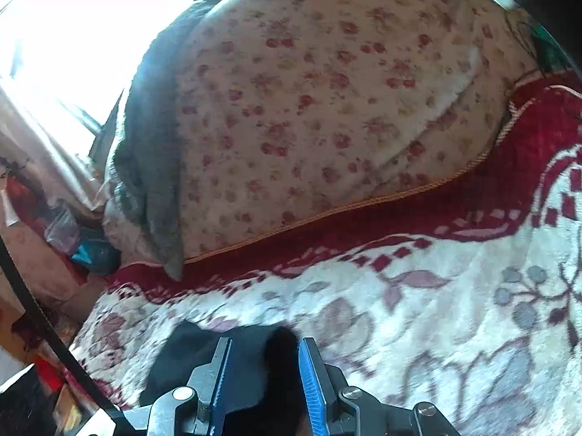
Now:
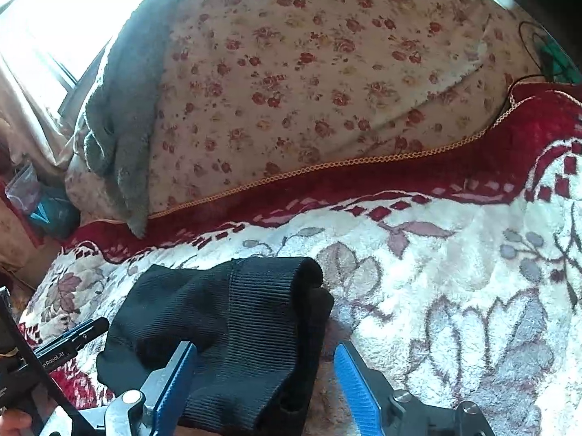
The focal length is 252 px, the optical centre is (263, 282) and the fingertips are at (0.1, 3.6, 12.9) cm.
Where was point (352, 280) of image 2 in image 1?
[347, 337]
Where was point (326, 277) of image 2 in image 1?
[322, 335]
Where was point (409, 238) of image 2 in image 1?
[403, 291]
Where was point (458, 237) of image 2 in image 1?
[452, 286]
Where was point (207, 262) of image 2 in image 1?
[233, 313]
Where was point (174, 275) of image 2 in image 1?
[198, 334]
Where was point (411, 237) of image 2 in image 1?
[405, 290]
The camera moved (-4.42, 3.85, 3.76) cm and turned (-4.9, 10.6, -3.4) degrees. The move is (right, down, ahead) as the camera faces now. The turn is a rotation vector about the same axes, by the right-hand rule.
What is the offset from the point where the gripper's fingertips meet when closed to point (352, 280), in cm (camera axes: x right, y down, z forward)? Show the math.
Same point in image 1: (347, 337)
Lens distortion: small
With the camera's turn undone = (347, 337) rotated by (4.9, -10.6, 3.4) degrees = (294, 316)
Parallax in x = 294 - 352 = -58 px
Pixels from centre = 294 - 263 = 31 px
Depth = (focal length · move right - pixels from centre · move ahead) / parallax = (252 · (-4.42) - 31 · 3.76) / (-58) = (-1113.84 - 116.56) / (-58) = -1230.4 / (-58) = 21.2 cm
Right of the camera ≈ 7.9 cm
Down from the camera ≈ -0.1 cm
Offset = (right, down, depth) - fingertips = (7.9, -0.1, 21.2) - (0.1, 3.6, 12.9) = (7.8, -3.7, 8.3) cm
Between the fingers? no
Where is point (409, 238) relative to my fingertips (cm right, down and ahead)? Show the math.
Same point in image 1: (403, 291)
Lens distortion: too large to triangulate
Depth by eye ≈ 21.4 cm
Right of the camera ≈ 14.4 cm
Down from the camera ≈ -4.3 cm
Offset = (right, down, depth) - fingertips = (14.4, -4.3, 21.4) - (0.1, 3.6, 12.9) = (14.3, -7.9, 8.5) cm
Between the fingers? no
